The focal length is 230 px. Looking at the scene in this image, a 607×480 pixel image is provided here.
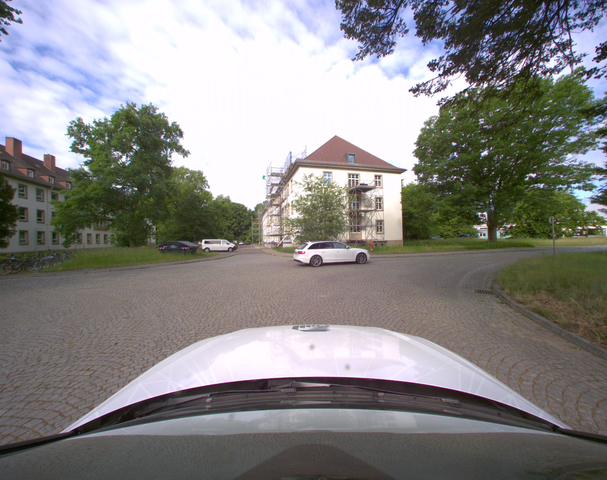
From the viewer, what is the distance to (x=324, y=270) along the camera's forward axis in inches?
436

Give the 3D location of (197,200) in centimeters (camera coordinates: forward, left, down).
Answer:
(4863, 2354, -800)

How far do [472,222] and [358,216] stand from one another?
1441cm

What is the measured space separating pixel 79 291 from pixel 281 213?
133 ft

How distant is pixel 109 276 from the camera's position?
1058 cm

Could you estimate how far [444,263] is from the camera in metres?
12.9

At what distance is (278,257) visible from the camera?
21006 millimetres

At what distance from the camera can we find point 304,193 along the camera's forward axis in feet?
105

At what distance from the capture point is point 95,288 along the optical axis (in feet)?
25.4

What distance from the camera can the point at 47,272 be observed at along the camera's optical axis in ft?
44.8

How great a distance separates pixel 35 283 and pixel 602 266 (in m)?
21.6

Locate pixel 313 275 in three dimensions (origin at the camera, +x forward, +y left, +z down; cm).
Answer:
(951, -23, 152)

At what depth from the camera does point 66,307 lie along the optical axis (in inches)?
217

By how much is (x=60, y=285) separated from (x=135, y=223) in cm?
2885

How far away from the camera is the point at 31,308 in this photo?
5559 mm

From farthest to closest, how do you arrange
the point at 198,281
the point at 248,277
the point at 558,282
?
the point at 248,277 > the point at 198,281 > the point at 558,282

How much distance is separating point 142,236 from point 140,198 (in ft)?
19.5

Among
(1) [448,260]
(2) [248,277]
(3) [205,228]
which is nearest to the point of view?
(2) [248,277]

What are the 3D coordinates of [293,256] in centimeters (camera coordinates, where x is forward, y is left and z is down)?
(1236, 79, 93)

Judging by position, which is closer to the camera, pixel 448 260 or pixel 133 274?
pixel 133 274

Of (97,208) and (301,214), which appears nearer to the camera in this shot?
(301,214)

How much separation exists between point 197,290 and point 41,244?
5078 centimetres

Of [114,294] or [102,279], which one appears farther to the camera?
[102,279]
